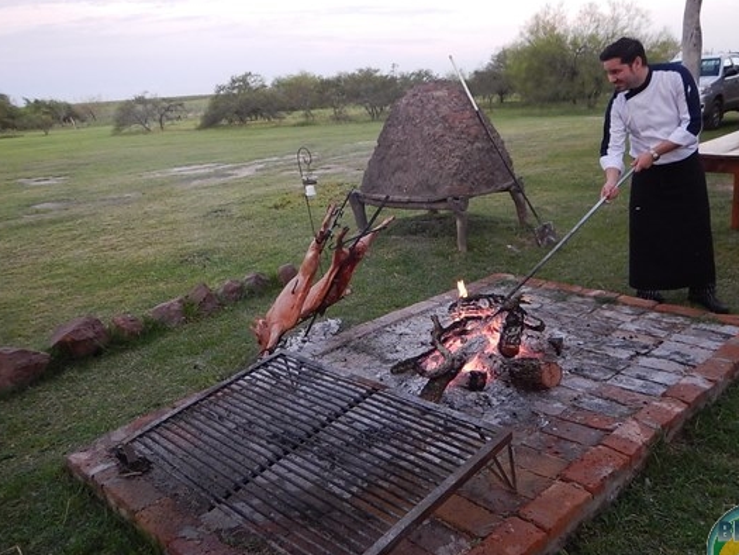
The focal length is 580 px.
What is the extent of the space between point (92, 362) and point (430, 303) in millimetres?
2374

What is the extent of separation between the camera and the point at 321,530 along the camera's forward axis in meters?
1.99

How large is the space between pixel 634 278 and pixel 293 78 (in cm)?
3778

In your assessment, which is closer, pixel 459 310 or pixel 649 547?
pixel 649 547

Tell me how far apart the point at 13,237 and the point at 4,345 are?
16.8ft

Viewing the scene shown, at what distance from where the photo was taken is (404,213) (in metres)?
8.20

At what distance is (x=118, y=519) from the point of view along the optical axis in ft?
8.00

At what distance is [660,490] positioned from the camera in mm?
2283

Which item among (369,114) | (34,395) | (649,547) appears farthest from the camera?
(369,114)

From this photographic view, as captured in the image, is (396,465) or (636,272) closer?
(396,465)

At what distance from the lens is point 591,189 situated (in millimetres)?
8564

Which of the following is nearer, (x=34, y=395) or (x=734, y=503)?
(x=734, y=503)

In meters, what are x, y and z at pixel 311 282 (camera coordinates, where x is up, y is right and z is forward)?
(-0.03, -0.30, 3.10)

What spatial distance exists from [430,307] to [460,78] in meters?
1.81

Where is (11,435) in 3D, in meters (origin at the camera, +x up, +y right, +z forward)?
(-0.86, -1.93, 3.22)

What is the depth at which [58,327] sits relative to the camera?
181 inches

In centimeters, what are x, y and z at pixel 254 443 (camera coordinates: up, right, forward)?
(-69, -48, 245)

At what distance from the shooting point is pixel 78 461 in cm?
273

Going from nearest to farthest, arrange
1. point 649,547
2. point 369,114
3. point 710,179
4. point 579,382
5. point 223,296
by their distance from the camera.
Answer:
1. point 649,547
2. point 579,382
3. point 223,296
4. point 710,179
5. point 369,114

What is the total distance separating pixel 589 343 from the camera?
3.40 m

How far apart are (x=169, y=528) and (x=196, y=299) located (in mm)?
2732

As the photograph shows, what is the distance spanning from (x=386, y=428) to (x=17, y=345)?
356 centimetres

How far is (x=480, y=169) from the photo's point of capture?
19.7ft
